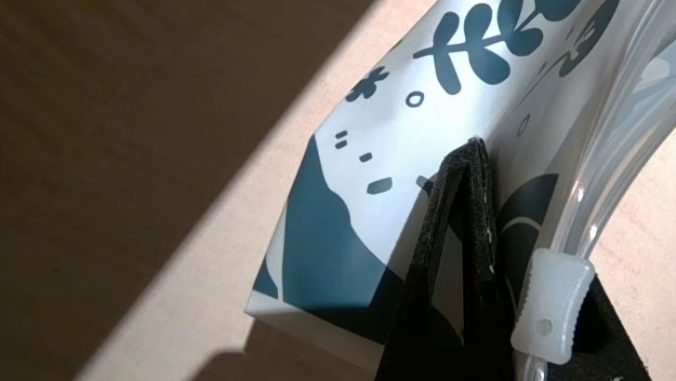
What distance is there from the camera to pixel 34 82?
0.229 m

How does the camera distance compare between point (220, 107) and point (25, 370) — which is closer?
point (25, 370)

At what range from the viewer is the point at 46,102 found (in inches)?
8.94

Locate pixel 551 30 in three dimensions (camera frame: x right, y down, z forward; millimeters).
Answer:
(44, -33, 119)

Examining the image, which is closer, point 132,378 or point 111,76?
point 132,378

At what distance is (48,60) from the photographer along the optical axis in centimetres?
23.2

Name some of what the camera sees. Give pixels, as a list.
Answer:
- clear zip slider [551, 301]

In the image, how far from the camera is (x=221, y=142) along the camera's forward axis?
23.0cm

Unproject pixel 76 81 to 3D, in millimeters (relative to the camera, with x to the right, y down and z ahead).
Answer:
(-90, -39, 231)

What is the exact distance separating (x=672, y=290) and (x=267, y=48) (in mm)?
189

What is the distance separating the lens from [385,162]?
0.429 ft

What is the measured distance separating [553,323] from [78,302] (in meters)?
0.173

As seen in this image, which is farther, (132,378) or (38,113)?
(38,113)

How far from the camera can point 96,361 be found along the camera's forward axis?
0.666ft

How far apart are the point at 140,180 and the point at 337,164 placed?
0.109 m

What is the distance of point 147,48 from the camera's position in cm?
23.7

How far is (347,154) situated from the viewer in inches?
5.32
